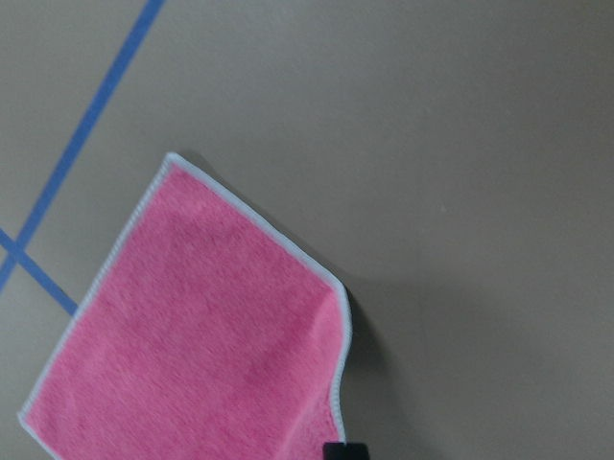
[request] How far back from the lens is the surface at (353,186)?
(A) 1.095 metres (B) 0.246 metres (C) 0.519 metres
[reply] (B)
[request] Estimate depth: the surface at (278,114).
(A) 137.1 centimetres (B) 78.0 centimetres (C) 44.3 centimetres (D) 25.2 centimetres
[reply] (D)
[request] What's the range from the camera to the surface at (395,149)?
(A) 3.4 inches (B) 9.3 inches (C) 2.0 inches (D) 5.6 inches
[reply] (B)
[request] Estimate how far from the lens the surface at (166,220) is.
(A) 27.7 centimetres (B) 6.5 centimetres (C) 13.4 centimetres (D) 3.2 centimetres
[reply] (A)
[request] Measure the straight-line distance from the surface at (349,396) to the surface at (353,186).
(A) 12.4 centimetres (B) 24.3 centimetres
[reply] (A)
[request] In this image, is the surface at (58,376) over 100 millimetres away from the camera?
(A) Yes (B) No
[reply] (A)
